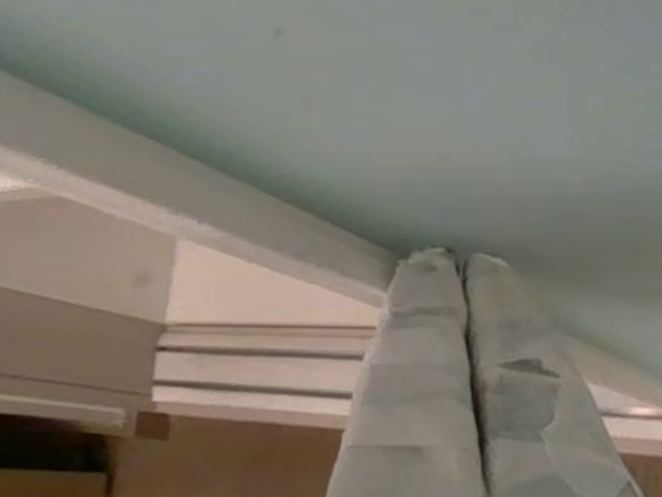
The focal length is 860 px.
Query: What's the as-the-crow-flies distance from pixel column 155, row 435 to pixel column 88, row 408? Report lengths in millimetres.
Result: about 122 mm
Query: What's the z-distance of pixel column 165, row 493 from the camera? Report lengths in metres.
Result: about 1.075 m
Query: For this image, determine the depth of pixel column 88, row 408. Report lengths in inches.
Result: about 39.5 in
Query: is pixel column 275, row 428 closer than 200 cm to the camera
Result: yes
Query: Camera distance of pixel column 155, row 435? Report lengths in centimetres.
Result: about 109.7 cm
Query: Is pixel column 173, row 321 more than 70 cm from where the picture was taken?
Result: yes
